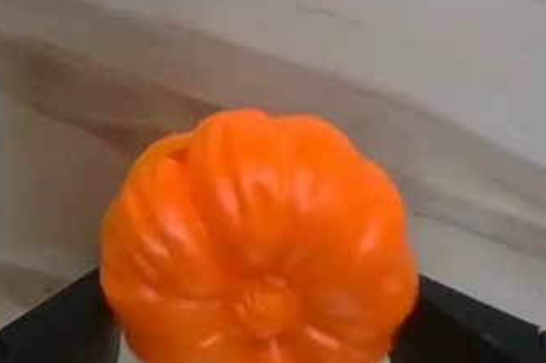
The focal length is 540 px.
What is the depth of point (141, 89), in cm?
10.8
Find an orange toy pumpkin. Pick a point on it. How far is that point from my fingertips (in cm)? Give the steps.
Where the fingertips would meet: at (268, 289), depth ≈ 10.9 cm
Orange toy pumpkin: at (256, 279), depth ≈ 8.5 cm
Ahead = object depth − fingertip depth = 8.5 − 10.9 = -2.4 cm
Right of the fingertips ≈ -0.4 cm
Down from the fingertips ≈ -0.6 cm
Straight-line distance = √(ahead² + right² + down²) = √((-2.4)² + (-0.4)² + (-0.6)²) = 2.5 cm
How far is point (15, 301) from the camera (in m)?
0.115
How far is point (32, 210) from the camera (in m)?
0.111
